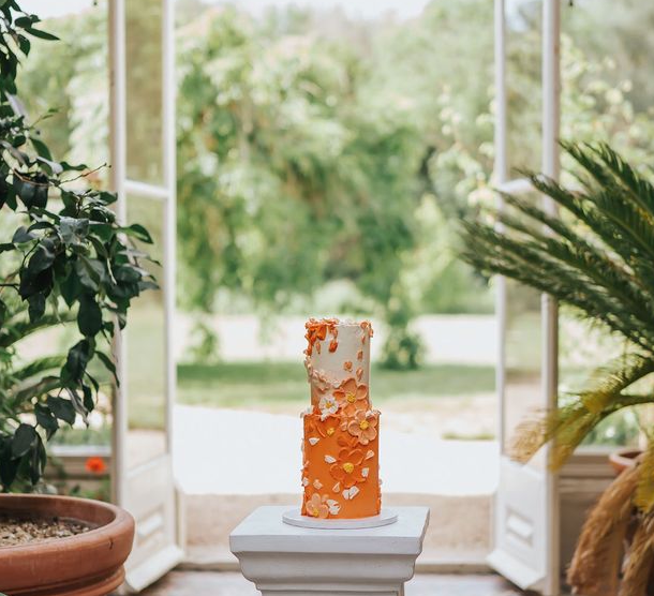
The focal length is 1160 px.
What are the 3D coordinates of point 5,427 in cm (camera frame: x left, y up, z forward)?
(118, -48, 423)

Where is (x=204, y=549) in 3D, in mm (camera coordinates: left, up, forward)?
(654, -1339, 6119)

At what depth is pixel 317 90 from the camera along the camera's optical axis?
42.3 ft

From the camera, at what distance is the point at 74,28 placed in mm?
7812

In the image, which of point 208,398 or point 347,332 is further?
point 208,398

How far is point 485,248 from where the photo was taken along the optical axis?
173 inches

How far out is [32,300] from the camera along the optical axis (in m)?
2.92

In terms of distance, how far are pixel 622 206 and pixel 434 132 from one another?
473 inches

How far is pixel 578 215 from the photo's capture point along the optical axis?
401 cm

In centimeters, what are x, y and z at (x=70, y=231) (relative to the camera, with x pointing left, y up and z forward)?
(62, 16, 277)

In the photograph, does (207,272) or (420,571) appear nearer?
(420,571)

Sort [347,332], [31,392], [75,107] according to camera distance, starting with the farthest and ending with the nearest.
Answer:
[75,107] > [31,392] > [347,332]

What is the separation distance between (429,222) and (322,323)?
13.3 m

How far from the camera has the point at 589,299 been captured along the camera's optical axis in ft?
13.6

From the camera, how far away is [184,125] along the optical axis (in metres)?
11.8

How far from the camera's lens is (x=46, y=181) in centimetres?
316

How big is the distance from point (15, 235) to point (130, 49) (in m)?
2.50

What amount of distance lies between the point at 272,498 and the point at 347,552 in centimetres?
409

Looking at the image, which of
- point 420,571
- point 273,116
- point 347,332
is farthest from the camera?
point 273,116

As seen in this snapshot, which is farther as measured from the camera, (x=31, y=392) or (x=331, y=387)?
(x=31, y=392)

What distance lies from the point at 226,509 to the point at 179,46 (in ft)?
20.2

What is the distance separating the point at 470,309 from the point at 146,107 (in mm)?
12130

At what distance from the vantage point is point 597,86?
791 cm
